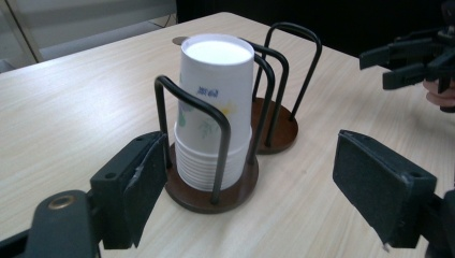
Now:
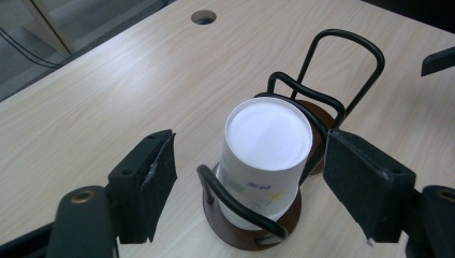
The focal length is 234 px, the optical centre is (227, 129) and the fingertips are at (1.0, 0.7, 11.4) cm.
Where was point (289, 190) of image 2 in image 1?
[239, 111]
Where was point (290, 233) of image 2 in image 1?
[246, 199]
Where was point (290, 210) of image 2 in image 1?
[246, 167]
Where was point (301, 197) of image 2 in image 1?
[258, 167]
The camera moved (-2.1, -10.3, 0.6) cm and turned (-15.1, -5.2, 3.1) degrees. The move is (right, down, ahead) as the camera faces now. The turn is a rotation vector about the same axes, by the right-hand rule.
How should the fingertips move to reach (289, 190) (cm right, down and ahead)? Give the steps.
Same point in image 1: (239, 111)
Lens distortion: small
Corrected for the turn = (239, 111) rotated by (15.1, 5.2, -3.1) degrees = (259, 44)
Disparity in y = 44 - 190 = -146 px
Pixels from centre = 44 - 129 = -85 px
Depth = (focal length × move down - pixels from centre × move ahead) / disparity = (234 × (-10.3) - (-85) × 0.6) / (-146) = (-2410.2 - (-51)) / (-146) = -2359.2 / (-146) = 16.2 cm
Right of the camera = (x - centre x) × depth / focal length = (289 - 227) × 16.2 / 234 = 4.3 cm
Down from the camera = (y - centre y) × depth / focal length = (190 - 129) × 16.2 / 234 = 4.2 cm
Offset = (right, down, depth) - fingertips = (4.3, 4.2, 16.2) - (1.0, 0.7, 11.4) = (3.3, 3.5, 4.8) cm
Is that point where the fingertips would close? no
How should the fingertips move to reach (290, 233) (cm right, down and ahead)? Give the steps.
Same point in image 1: (246, 199)
Lens distortion: small
Corrected for the turn = (246, 199) rotated by (15.1, 5.2, -3.1) degrees = (268, 134)
Disparity in y = 134 - 233 = -99 px
Pixels from centre = 134 - 129 = 5 px
Depth = (focal length × move down - pixels from centre × move ahead) / disparity = (234 × (-10.3) - 5 × 0.6) / (-99) = (-2410.2 - 3) / (-99) = -2413.2 / (-99) = 24.4 cm
Right of the camera = (x - centre x) × depth / focal length = (290 - 227) × 24.4 / 234 = 6.6 cm
Down from the camera = (y - centre y) × depth / focal length = (233 - 129) × 24.4 / 234 = 10.8 cm
Offset = (right, down, depth) - fingertips = (6.6, 10.8, 24.4) - (1.0, 0.7, 11.4) = (5.6, 10.1, 13.0) cm
Is that point where the fingertips would close? no
